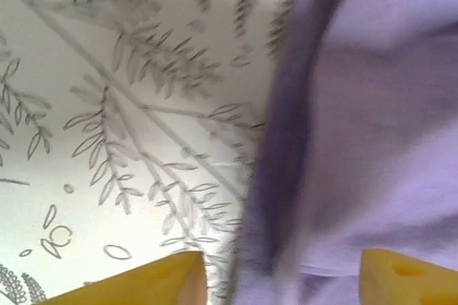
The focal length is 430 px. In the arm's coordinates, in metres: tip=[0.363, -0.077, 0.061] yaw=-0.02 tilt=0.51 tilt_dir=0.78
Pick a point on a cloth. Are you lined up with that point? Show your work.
Cloth: pixel (454, 143)
Spot straight below the gripper: (230, 209)
Offset right in the image ≈ 0.070 m
Offset up in the image ≈ 0.019 m
Image right, in the arm's axes = (cos(yaw), sin(yaw)) = (cos(-0.02), sin(-0.02)) = (1.000, -0.020)
Image up, in the arm's axes = (-sin(yaw), cos(yaw)) = (0.020, 1.000)
Move = offset right × image right + offset up × image up = 0.070 × (1.000, -0.020) + 0.019 × (0.020, 1.000) = (0.070, 0.018) m
Target = tip + move = (0.363, -0.077) + (0.070, 0.018) = (0.433, -0.059) m
Length of the move = √(0.070² + 0.018²) = 0.072 m
Lined up (within 0.02 m)? 0.072 ≥ 0.02, so no
